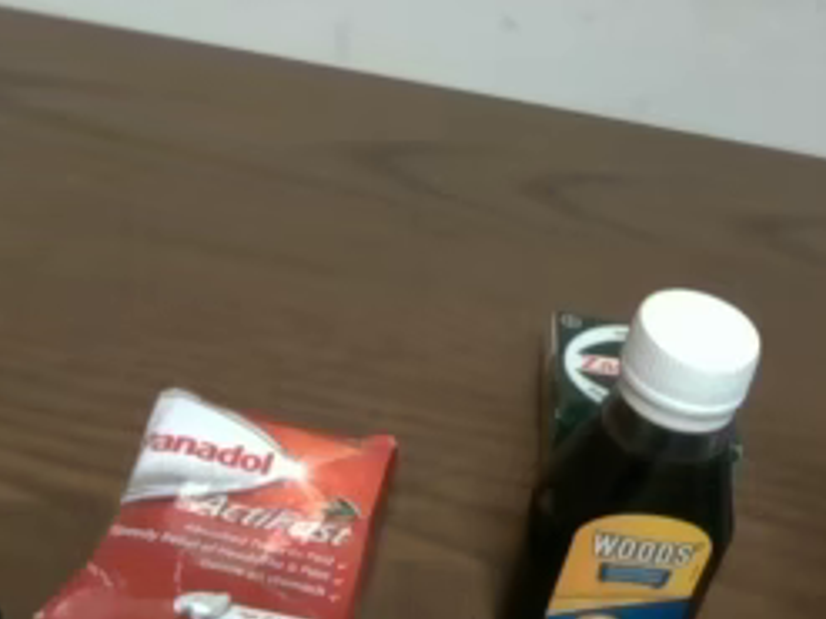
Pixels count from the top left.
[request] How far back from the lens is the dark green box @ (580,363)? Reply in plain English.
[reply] The z-distance from the camera to the dark green box @ (580,363) is 0.364 metres.
